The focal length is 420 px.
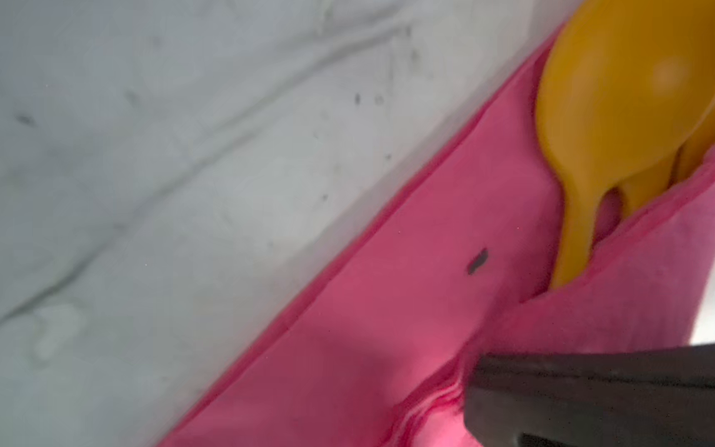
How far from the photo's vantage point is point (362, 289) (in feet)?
0.289

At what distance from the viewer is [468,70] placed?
0.275 ft

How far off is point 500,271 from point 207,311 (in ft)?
0.204

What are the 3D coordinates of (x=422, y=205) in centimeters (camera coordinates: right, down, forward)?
(1.4, -0.3, 8.7)

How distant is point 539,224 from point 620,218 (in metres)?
0.025

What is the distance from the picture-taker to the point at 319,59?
0.077 metres

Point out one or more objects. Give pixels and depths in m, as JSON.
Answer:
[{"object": "orange spoon", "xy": [632, 79], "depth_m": 0.080}, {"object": "napkin", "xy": [307, 416], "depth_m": 0.091}]

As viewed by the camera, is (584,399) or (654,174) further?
(654,174)

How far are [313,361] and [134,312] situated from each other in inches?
1.26

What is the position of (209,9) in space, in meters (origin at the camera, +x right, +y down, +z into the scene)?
(-0.021, -0.029, 0.072)

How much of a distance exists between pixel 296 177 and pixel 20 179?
0.124 feet

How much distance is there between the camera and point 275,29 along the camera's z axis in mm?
75

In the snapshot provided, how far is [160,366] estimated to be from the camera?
8.4 cm

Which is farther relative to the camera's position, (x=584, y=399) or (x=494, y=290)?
(x=494, y=290)

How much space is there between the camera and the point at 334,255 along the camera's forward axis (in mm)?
87

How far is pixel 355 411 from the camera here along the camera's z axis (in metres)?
0.094

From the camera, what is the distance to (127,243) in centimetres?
7.8
